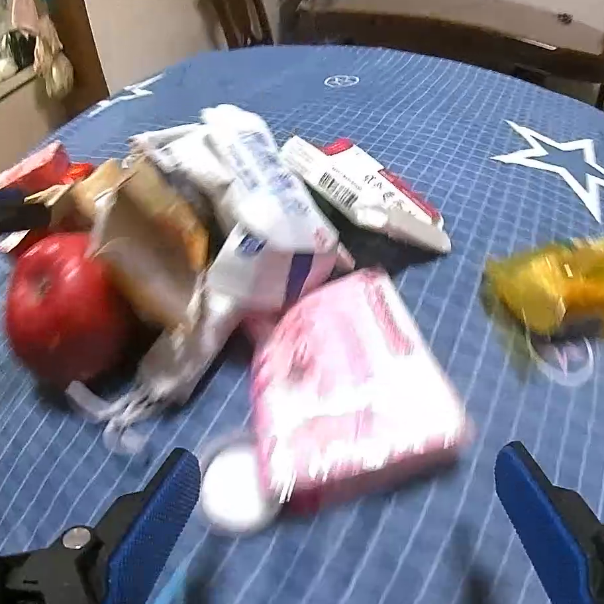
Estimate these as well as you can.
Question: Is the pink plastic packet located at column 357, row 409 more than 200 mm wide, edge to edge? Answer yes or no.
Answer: no

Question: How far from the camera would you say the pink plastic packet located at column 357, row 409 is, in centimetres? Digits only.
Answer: 13.6

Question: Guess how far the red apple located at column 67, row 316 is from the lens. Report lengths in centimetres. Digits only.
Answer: 13.3

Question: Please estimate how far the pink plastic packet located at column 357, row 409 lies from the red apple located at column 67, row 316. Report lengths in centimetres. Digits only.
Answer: 12.0

